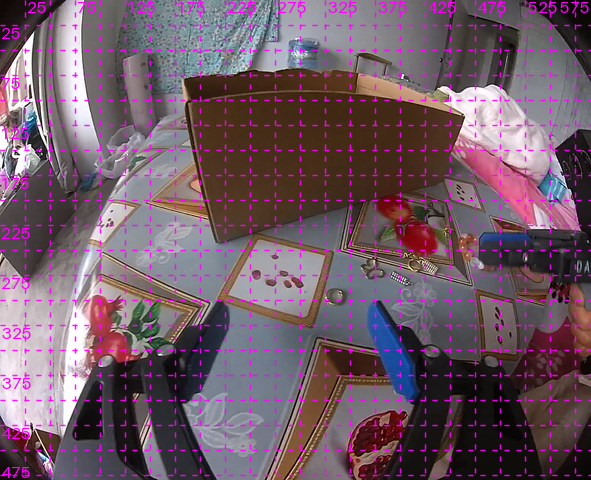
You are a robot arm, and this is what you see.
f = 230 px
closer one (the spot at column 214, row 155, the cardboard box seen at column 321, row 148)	The spot at column 214, row 155
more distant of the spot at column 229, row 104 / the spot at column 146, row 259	The spot at column 146, row 259
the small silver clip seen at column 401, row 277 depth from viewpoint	15.9 cm
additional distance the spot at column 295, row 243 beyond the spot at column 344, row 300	3.0 cm
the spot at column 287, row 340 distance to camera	12.6 cm
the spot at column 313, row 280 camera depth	15.6 cm
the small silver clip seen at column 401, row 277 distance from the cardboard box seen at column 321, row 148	11.1 cm
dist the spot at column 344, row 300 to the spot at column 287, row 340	4.7 cm
